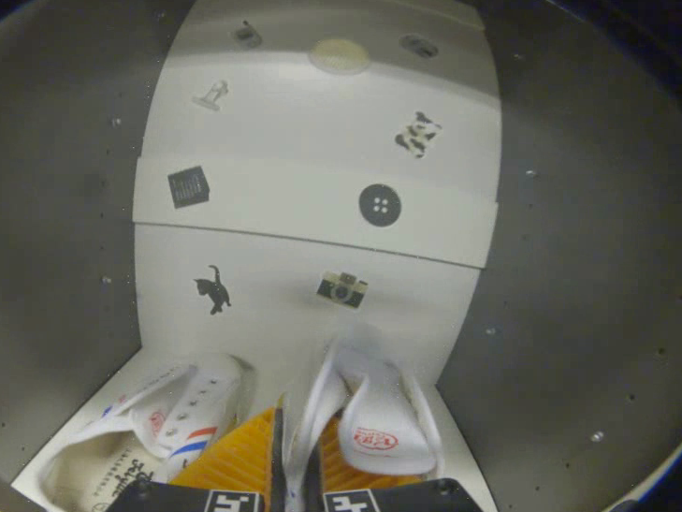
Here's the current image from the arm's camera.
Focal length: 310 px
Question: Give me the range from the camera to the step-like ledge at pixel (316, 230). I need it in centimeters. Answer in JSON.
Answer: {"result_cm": 26.8}

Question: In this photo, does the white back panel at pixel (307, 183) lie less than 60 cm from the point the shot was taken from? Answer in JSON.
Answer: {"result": true}

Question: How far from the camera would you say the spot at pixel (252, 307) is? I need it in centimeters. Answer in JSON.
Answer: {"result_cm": 27.5}

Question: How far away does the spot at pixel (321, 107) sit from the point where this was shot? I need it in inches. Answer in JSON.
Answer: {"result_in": 9.8}

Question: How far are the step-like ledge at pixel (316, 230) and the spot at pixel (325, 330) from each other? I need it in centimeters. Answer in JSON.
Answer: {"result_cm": 10.9}

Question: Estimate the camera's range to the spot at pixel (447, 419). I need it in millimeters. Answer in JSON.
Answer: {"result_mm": 252}

